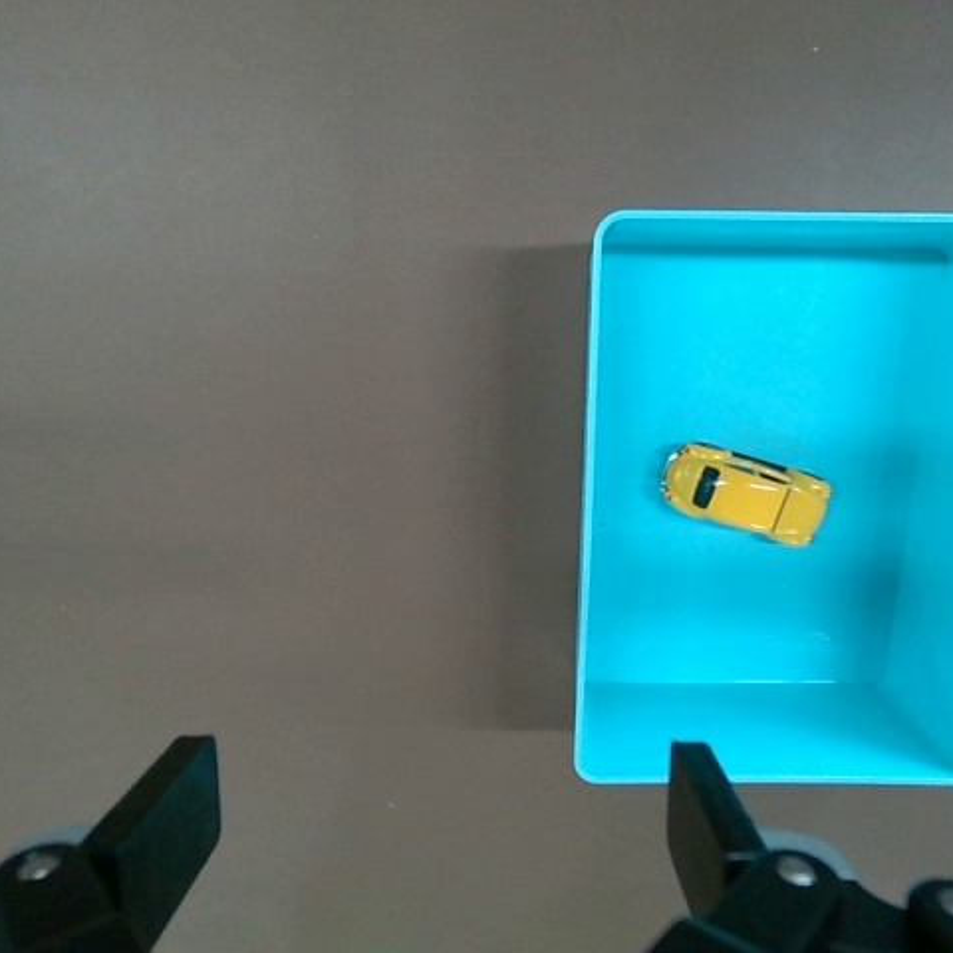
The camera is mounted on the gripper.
What left-right and up-down translation of the end effector aligns it with the car, leaving depth alone in centimeters? Answer: Jog 16.2 cm right and 1.6 cm up.
What is the remaining forward travel for the fingers to reach the car in centimeters? Answer: The car is 31.4 cm ahead.
